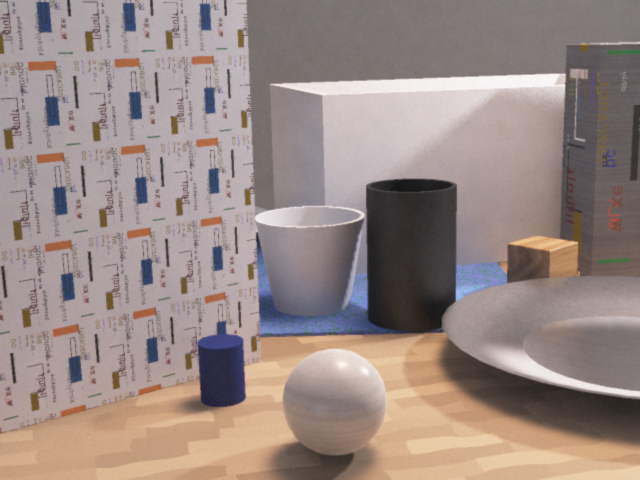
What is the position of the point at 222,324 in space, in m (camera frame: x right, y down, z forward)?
(-0.066, 0.057, 0.605)

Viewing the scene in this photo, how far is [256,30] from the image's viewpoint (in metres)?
4.192

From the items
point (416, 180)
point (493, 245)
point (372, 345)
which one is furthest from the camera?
point (493, 245)

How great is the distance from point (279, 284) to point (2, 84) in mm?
299

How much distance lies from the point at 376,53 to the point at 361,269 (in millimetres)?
3369

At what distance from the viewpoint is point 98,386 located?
0.556 meters

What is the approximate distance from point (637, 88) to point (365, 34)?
11.163 ft

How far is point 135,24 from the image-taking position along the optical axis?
533mm

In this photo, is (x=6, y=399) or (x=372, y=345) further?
(x=372, y=345)

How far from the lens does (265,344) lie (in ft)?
2.187

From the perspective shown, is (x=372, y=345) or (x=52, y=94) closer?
(x=52, y=94)

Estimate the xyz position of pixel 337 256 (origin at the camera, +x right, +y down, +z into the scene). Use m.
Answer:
(0.014, 0.013, 0.711)

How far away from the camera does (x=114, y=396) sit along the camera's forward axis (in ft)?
1.849

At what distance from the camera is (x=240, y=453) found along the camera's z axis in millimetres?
490

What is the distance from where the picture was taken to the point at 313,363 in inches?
18.55

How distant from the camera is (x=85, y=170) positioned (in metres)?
0.528

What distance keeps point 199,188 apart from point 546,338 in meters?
0.270
